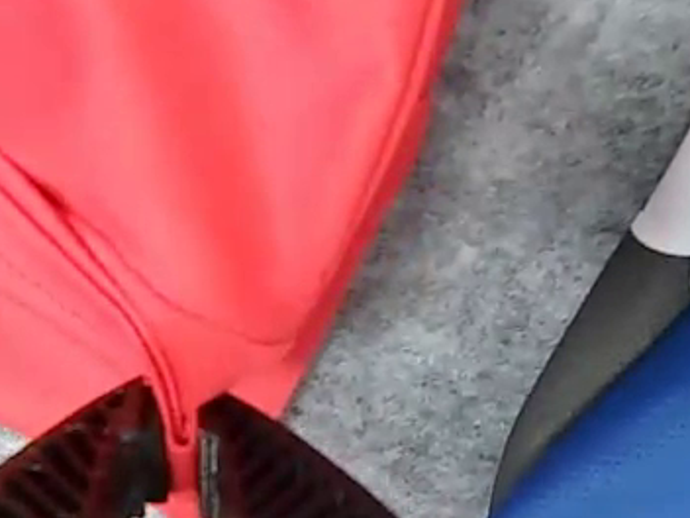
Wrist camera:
Question: Quick check: how far is the red shirt at column 71, row 89 from the spot at column 655, row 163?
Answer: 9.4 centimeters

Question: How far does the camera sit from the red shirt at column 71, row 89?
Answer: 13.4 centimeters

Question: How far is the spot at column 326, row 387 from me, looking through this camera?
Answer: 18.2 centimeters

Question: How far into the scene is the spot at column 151, row 450, counting from the camera?
Answer: 12.1 centimeters

Question: The spot at column 655, row 163 is how far from the camera?
Answer: 15.3 centimeters

Question: camera to the spot at column 130, row 471 longer than camera to the spot at column 102, row 283? Return a boolean.
Answer: False

Question: please estimate depth for the spot at column 20, row 314
Answer: 15.0 centimeters

